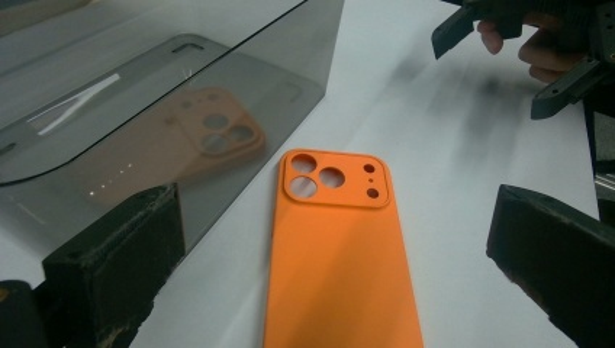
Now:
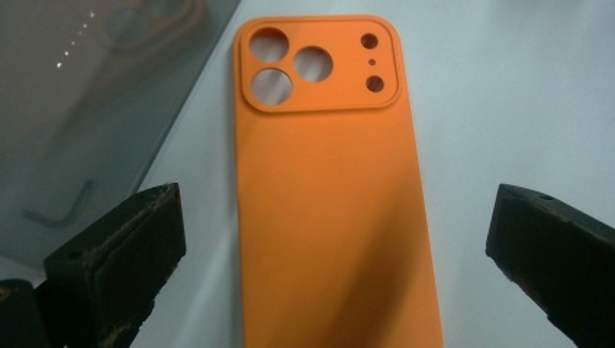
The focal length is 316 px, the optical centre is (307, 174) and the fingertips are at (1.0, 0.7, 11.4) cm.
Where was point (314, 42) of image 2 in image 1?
[333, 165]
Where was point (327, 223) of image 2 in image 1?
[337, 279]
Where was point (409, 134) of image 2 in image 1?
[397, 226]
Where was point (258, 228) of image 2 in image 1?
[285, 277]
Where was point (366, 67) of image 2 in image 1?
[367, 183]
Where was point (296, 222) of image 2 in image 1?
[314, 276]
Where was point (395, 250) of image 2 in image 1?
[387, 297]
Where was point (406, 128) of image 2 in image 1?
[395, 221]
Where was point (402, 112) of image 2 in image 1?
[391, 211]
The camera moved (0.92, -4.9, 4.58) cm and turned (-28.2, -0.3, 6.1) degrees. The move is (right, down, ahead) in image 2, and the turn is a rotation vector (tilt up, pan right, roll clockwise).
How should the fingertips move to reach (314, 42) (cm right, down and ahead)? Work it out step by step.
In image 1: (333, 165)
Lens distortion: small
Corrected for the turn = (333, 165) rotated by (28.2, 0.3, -6.1) degrees = (328, -10)
Parallax in y = -10 − 42 = -52 px
Pixels from centre = -10 − 174 = -184 px
Depth = (focal length × move down − pixels from centre × move ahead) ÷ parallax = (316 × (-4.9) − (-184) × 4.58) ÷ (-52) = (-1548.4 − (-842.72)) ÷ (-52) = -705.68 ÷ (-52) = 13.6 cm
Right of the camera = (x − centre x) × depth ÷ focal length = (314 − 307) × 13.6 ÷ 316 = 0.3 cm
Down from the camera = (y − centre y) × depth ÷ focal length = (42 − 174) × 13.6 ÷ 316 = -5.7 cm
Offset = (right, down, depth) − fingertips = (0.3, -5.7, 13.6) − (1.0, 0.7, 11.4) = (-0.7, -6.4, 2.2) cm
Between the fingers? no
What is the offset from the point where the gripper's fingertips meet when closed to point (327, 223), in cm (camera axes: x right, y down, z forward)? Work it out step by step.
In image 1: (337, 279)
Lens distortion: small
Corrected for the turn = (337, 279) rotated by (28.2, 0.3, -6.1) degrees = (340, 116)
Parallax in y = 116 − 223 = -107 px
Pixels from centre = 116 − 174 = -58 px
Depth = (focal length × move down − pixels from centre × move ahead) ÷ parallax = (316 × (-4.9) − (-58) × 4.58) ÷ (-107) = (-1548.4 − (-265.64)) ÷ (-107) = -1282.76 ÷ (-107) = 12.0 cm
Right of the camera = (x − centre x) × depth ÷ focal length = (327 − 307) × 12.0 ÷ 316 = 0.8 cm
Down from the camera = (y − centre y) × depth ÷ focal length = (223 − 174) × 12.0 ÷ 316 = 1.9 cm
Offset = (right, down, depth) − fingertips = (0.8, 1.9, 12.0) − (1.0, 0.7, 11.4) = (-0.2, 1.2, 0.6) cm
Between the fingers? maybe
